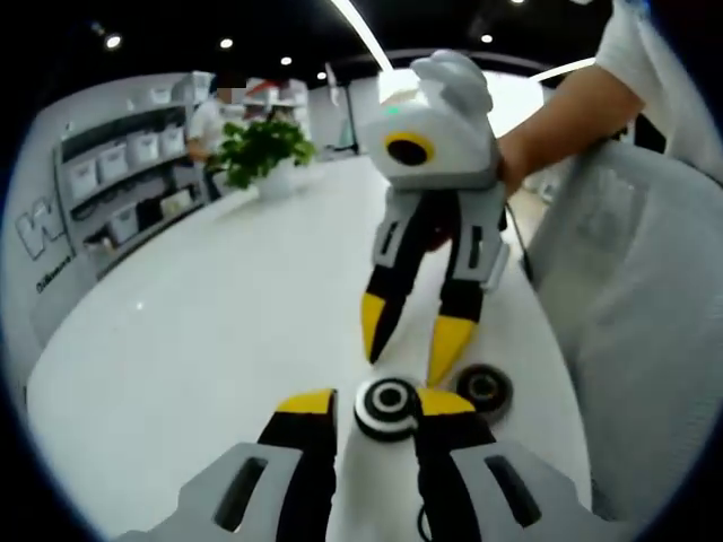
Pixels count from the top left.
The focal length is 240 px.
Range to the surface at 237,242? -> 430 mm
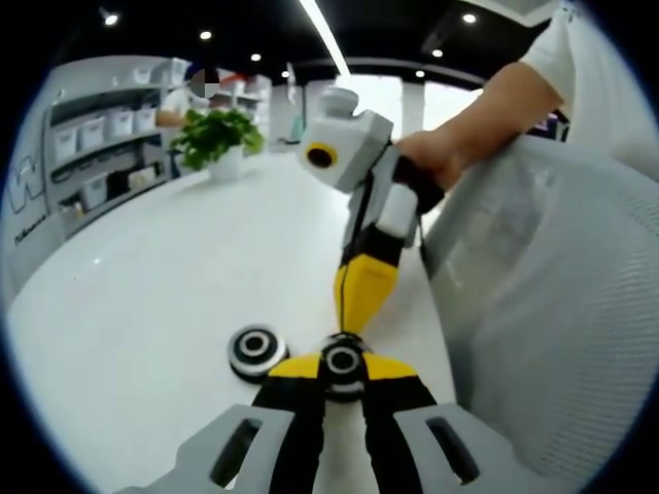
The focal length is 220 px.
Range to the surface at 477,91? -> 3196 mm
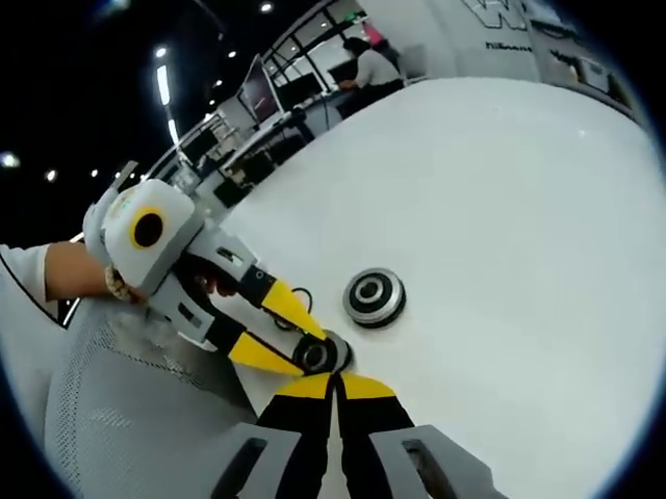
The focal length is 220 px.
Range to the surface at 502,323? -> 103 mm
